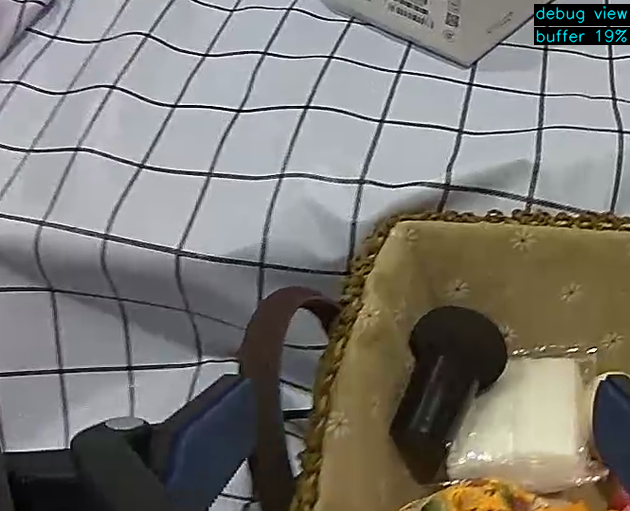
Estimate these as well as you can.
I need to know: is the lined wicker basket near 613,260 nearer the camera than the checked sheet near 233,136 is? yes
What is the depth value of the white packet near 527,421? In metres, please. 0.258
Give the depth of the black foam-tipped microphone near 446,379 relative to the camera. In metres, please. 0.261
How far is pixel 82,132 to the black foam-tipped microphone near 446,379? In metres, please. 0.207
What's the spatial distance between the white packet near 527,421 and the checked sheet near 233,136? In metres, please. 0.178
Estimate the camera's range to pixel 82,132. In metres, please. 0.330
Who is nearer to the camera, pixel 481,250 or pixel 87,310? pixel 481,250
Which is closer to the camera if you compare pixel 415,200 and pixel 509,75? pixel 415,200
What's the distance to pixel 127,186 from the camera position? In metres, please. 0.310
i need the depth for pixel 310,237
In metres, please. 0.282
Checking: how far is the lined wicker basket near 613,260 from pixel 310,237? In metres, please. 0.122
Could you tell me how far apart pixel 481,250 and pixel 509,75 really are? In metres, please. 0.111
